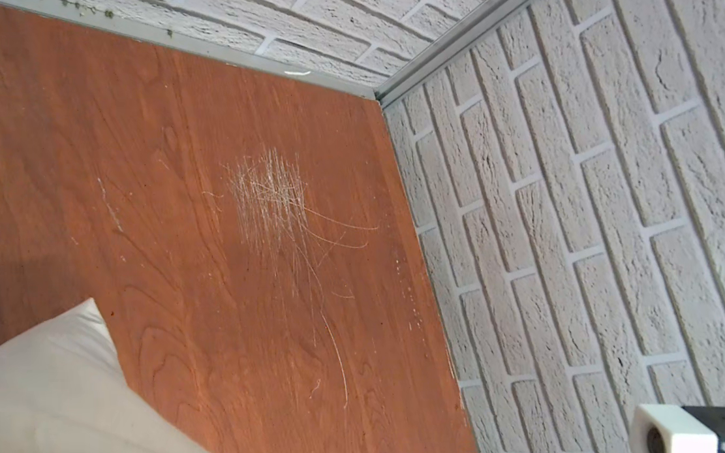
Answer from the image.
What's the distance to the spot at x=314, y=202 from the camera position? Answer: 0.602 meters.
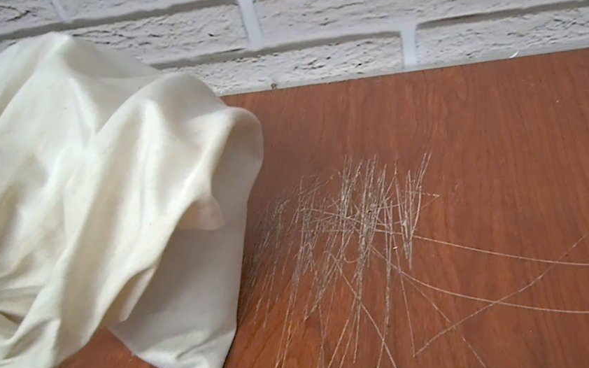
What's the distance to the spot at x=180, y=114 from the camera position? Answer: 0.215 meters.
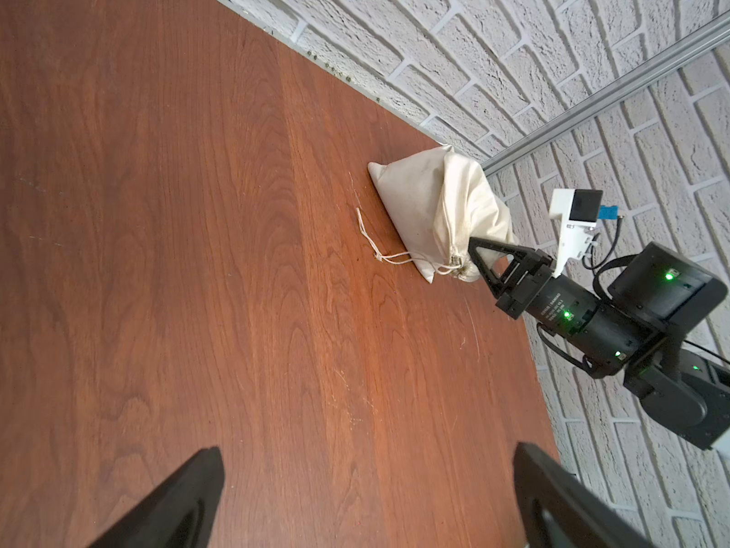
What's the distance to the spot at x=19, y=409 from the camera position? Answer: 0.176 meters.
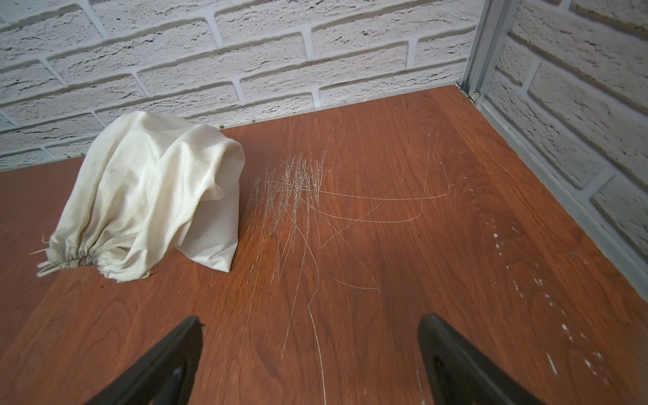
What's the distance to the spot at x=287, y=26 from the camera position? Answer: 0.360 meters.
